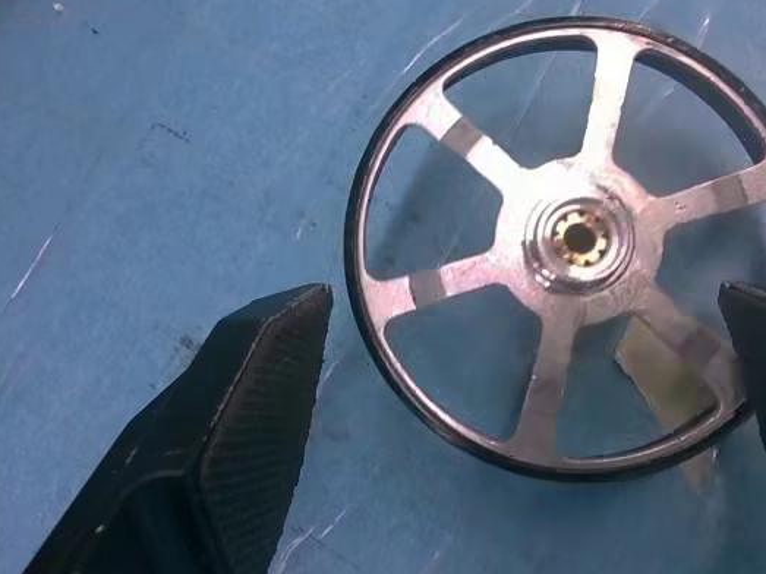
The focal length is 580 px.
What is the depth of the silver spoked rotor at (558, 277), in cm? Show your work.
Actual size: about 8.2 cm
Opposite edges: (469, 449), (681, 41)
Apparent size = sqrt((681 - 469)^2 + (449 - 41)^2) = 460 px
Distance = focal length * actual size / apparent size = 580 * 8.2 / 460 = 10.3 cm
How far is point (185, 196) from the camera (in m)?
0.17
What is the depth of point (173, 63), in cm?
18.6
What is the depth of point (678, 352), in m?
0.11
